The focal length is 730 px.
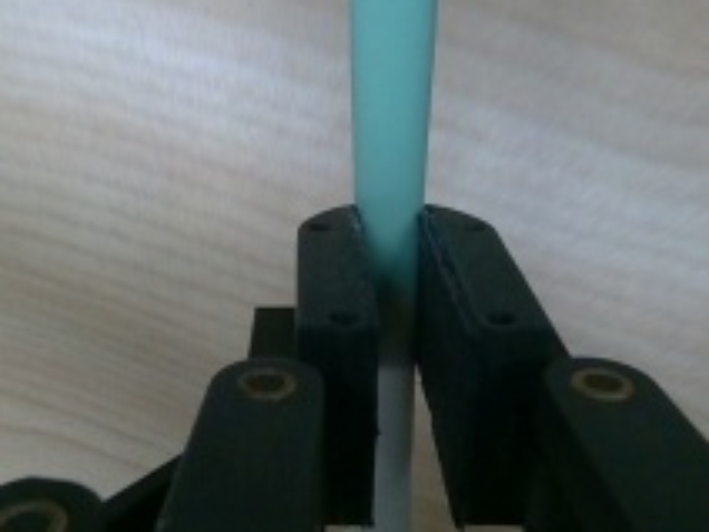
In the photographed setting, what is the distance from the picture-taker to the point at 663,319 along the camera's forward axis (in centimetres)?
15.0

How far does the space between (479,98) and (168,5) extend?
0.070 metres

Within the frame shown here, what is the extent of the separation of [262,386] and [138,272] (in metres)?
0.090

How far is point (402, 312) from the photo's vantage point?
10.6 cm

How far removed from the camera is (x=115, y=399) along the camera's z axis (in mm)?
155

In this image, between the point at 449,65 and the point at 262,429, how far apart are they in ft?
0.349

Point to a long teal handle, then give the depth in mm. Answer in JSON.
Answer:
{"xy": [396, 21], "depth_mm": 78}

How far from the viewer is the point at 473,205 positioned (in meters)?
0.151

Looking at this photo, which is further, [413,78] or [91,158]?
[91,158]

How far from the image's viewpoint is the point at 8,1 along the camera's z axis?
15.5 cm

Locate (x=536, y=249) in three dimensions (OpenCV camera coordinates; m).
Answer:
(0.037, -0.004, 0.150)

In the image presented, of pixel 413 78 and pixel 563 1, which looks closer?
pixel 413 78

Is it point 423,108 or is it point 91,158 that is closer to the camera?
point 423,108

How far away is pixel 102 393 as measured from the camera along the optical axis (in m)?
0.155

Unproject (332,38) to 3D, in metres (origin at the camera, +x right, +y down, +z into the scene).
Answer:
(-0.005, -0.048, 0.152)

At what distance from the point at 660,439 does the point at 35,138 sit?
0.456 ft

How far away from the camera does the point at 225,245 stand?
15.4cm

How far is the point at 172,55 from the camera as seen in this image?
15.3 centimetres
